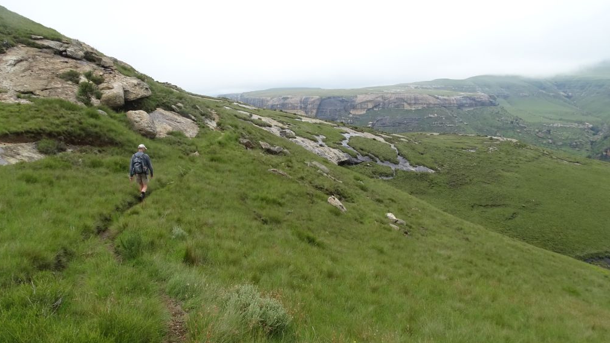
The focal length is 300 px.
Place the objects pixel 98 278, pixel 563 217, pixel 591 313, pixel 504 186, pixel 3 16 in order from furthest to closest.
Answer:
pixel 504 186, pixel 563 217, pixel 3 16, pixel 591 313, pixel 98 278

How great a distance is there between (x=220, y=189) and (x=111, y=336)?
490 inches

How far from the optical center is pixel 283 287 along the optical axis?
7.53 m

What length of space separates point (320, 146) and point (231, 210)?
2145 inches

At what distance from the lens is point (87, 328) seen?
3.65 metres

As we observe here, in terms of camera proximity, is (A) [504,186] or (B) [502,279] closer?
(B) [502,279]

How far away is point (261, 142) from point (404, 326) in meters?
26.3

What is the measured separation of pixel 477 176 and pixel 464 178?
429 centimetres

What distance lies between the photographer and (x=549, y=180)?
76.8 m

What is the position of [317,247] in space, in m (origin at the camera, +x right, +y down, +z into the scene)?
(0.47, 3.25, 12.77)

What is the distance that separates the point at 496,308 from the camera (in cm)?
1019

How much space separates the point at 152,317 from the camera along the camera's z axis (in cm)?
440

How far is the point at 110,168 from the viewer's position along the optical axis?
1507 cm

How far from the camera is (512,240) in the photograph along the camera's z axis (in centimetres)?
3479

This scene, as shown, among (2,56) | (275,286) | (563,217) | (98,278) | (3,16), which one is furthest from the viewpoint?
(563,217)

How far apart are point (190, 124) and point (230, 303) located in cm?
2498

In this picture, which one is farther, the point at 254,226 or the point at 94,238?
the point at 254,226

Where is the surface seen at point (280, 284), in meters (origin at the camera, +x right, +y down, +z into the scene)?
(-0.68, 2.99, 7.82)

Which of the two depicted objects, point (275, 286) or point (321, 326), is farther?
point (275, 286)

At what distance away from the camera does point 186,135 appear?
80.2ft

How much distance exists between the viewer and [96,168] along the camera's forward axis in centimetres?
1455

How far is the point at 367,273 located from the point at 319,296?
129 inches

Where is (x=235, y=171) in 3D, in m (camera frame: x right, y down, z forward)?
(-4.76, -0.02, 19.75)
